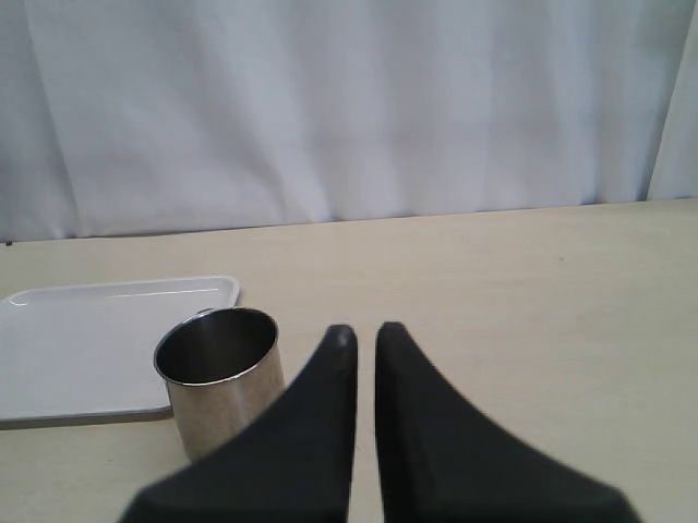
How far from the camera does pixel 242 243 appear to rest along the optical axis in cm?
68.7

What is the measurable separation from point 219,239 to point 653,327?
0.500 m

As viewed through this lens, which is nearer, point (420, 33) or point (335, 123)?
point (420, 33)

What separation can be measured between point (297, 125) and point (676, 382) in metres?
0.474

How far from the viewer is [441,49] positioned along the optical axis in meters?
0.618

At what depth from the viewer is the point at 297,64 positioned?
63.2 centimetres

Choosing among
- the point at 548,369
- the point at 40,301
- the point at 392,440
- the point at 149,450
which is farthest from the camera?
the point at 40,301

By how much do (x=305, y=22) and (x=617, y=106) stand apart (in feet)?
1.245

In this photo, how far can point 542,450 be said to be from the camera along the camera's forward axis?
1.168 ft

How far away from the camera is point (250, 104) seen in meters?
0.655

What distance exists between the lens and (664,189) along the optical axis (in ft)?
2.262

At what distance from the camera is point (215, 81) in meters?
0.644

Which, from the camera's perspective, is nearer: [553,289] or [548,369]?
[548,369]

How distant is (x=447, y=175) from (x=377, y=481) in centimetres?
43.1

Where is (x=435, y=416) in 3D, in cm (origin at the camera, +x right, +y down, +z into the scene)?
(1.3, 2.5, 7.8)

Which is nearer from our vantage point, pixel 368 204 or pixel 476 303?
pixel 476 303

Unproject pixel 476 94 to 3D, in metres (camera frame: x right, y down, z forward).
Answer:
(0.152, -0.174, 0.641)

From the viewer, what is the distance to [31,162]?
0.706m

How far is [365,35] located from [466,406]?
591 millimetres

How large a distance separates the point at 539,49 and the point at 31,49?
58.9 cm

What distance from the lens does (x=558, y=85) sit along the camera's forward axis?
634 millimetres

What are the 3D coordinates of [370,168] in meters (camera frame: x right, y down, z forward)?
(0.028, -0.093, 0.688)

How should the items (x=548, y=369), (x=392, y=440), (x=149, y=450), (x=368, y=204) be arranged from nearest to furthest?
(x=392, y=440)
(x=149, y=450)
(x=548, y=369)
(x=368, y=204)
